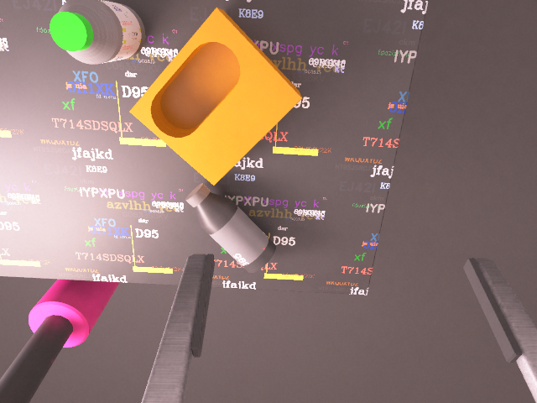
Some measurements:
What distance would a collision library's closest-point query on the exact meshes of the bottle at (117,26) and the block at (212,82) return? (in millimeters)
About 39 mm
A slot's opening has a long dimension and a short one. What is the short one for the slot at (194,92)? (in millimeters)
About 53 mm
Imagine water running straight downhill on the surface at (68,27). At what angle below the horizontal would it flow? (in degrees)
About 0 deg
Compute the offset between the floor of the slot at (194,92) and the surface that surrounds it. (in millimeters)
About 38 mm
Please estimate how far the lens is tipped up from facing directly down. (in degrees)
About 24 deg
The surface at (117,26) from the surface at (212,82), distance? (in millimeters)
About 112 mm
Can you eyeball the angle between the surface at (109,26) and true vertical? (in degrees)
About 33 deg
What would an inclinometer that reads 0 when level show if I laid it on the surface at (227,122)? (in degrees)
About 0 deg
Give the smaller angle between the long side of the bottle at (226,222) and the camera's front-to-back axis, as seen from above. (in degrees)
About 41 deg
